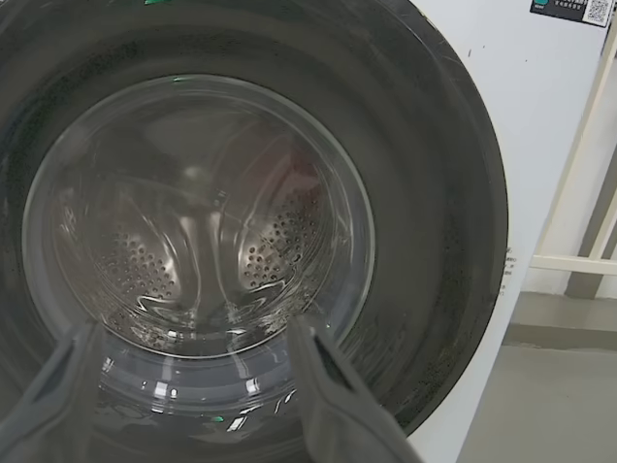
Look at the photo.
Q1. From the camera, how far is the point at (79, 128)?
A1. Around 12.6 inches.

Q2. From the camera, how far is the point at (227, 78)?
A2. Around 12.8 inches.

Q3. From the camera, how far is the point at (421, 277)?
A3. Around 15.0 inches.

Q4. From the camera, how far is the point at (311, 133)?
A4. Around 13.9 inches.

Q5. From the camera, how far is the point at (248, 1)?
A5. Around 11.5 inches.

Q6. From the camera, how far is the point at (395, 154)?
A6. Around 13.8 inches.

